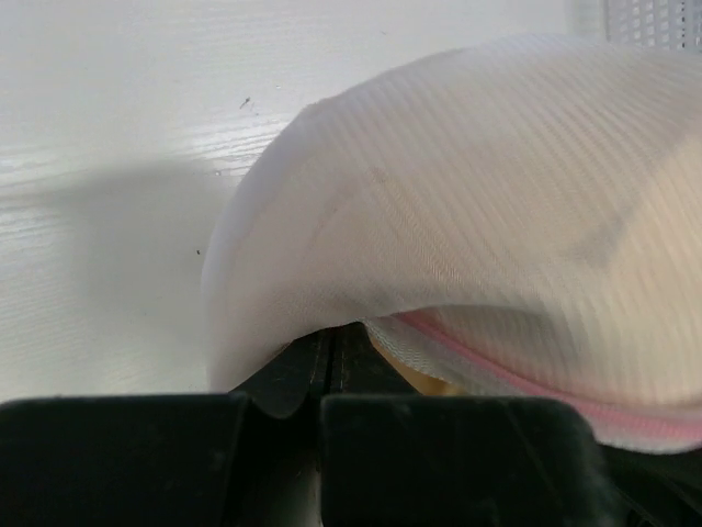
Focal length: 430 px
Guess how far pixel <147, 349> is from the lens. In inches, please. A rough figure will do. Answer: around 10 inches
Tell me how far into the scene pixel <459, 215> sits, measured from the camera. In inches, please. A rough figure will do. Answer: around 3 inches
the camera and pixel <80, 78> more than 3.5 inches apart? True or false? Answer: true
For this image, determine the depth of pixel <106, 167>. In inches, please. A rough figure will do. Answer: around 9 inches
Please verify whether the lens is less than 2 inches from pixel <657, 320>. True or false? Answer: false
